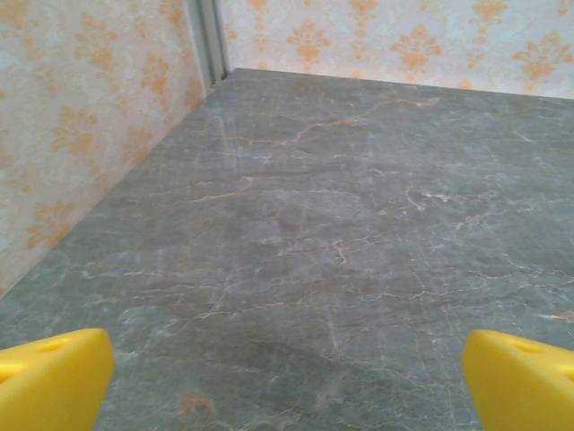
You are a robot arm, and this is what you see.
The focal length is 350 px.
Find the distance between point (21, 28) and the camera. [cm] 28.5 cm.
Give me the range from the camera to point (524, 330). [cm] Maybe 21.5 cm.
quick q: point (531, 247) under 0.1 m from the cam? no
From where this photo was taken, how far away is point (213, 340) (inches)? Somewhere near 8.7 in.
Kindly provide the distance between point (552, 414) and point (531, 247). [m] Roughly 0.237 m.
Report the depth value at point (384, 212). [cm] Depth: 29.3 cm.
